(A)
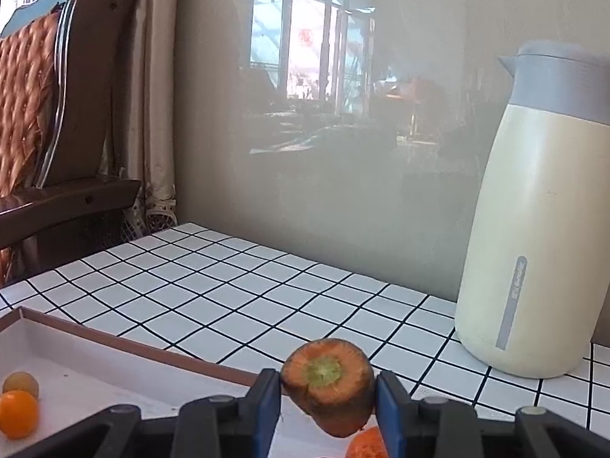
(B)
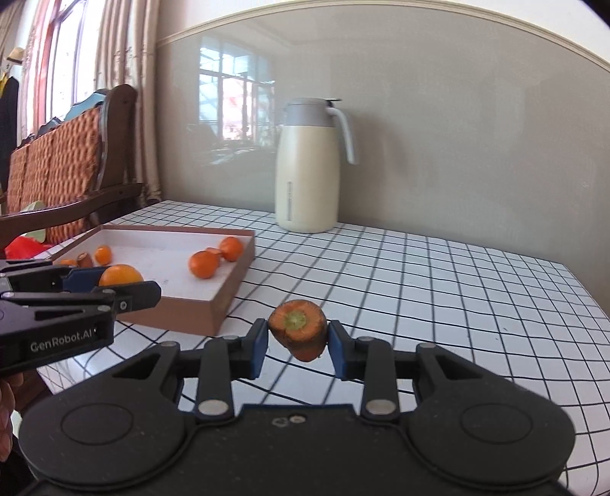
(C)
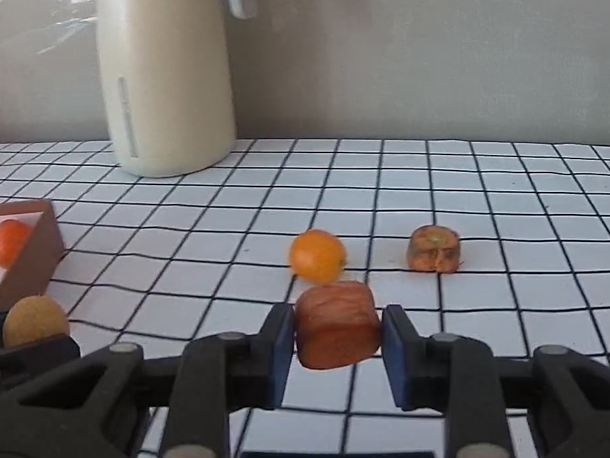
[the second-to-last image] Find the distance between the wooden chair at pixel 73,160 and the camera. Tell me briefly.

The depth is 0.704 meters.

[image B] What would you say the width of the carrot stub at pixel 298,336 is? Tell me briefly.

0.033 meters

